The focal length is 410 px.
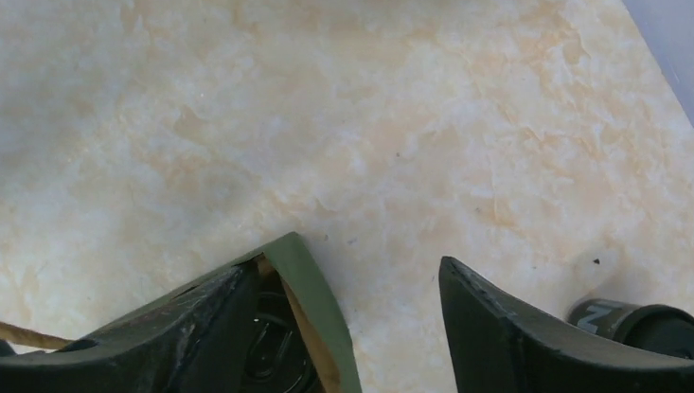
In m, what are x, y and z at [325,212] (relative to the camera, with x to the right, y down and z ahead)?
(-0.021, 0.016, 0.404)

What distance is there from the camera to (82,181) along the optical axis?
1.257ft

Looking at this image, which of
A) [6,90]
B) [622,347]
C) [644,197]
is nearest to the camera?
[622,347]

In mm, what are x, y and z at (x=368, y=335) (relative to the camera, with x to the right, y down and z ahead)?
(22, 140, 405)

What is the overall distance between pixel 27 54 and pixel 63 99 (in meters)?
0.050

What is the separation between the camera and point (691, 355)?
12.72 inches

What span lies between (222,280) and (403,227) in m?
0.309

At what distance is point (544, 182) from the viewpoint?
0.426 meters

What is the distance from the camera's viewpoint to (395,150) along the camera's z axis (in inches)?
16.21

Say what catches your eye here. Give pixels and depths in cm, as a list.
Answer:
- black cup (654, 327): 32.5 cm

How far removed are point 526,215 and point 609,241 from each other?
10.1cm

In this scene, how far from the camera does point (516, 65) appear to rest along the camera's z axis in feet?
1.397

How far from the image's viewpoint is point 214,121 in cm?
39.5

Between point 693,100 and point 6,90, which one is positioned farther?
point 693,100

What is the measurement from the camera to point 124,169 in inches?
15.23

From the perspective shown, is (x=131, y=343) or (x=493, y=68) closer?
(x=131, y=343)

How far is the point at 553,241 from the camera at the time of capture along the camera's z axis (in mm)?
426

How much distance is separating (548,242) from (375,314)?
0.199m
